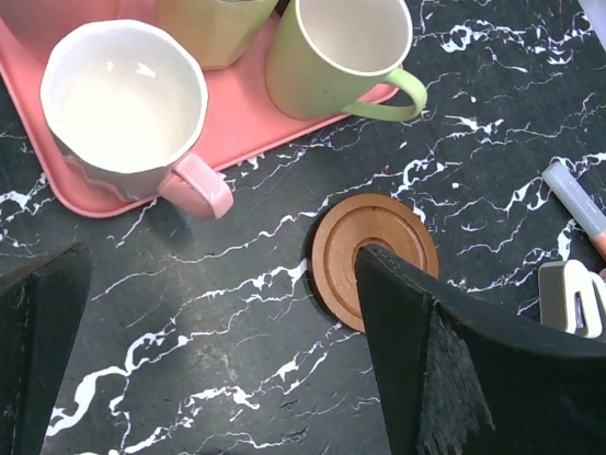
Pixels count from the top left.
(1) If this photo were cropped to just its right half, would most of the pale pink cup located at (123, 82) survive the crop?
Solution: No
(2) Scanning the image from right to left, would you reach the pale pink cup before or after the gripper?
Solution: After
